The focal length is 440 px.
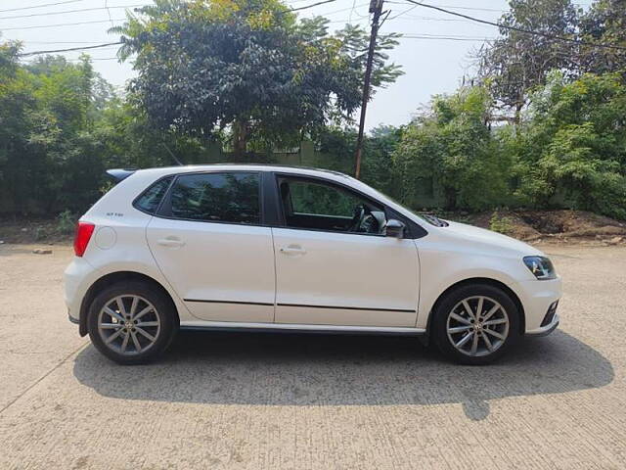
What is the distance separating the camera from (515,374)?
3518mm

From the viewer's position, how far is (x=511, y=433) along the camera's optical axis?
2713 mm

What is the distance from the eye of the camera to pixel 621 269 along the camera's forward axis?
7.44m

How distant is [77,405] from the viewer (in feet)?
9.86

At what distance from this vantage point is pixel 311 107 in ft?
34.7

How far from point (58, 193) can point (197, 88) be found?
4974 mm

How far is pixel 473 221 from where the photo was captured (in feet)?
39.1

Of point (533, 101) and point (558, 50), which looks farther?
point (558, 50)

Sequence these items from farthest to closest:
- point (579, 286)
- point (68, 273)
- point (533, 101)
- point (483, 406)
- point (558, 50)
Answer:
1. point (558, 50)
2. point (533, 101)
3. point (579, 286)
4. point (68, 273)
5. point (483, 406)

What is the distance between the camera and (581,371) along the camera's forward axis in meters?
3.58

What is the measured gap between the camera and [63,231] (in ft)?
35.2

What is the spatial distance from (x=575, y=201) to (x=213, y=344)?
38.6 ft

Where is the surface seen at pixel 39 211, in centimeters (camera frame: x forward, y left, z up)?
(1228, 770, 67)

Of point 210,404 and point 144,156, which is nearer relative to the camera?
point 210,404

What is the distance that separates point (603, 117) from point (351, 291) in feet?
41.1

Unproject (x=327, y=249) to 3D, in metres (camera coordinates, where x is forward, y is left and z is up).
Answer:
(3.52, -0.11, -0.11)

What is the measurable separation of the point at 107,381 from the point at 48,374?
538 mm

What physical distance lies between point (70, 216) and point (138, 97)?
3.64m

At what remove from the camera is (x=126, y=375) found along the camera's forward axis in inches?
136

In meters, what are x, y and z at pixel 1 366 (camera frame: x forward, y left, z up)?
(3.61, 2.58, -1.09)

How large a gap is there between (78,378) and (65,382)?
0.10 metres

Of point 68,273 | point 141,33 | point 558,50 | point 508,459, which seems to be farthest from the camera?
point 558,50

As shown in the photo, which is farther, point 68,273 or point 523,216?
point 523,216
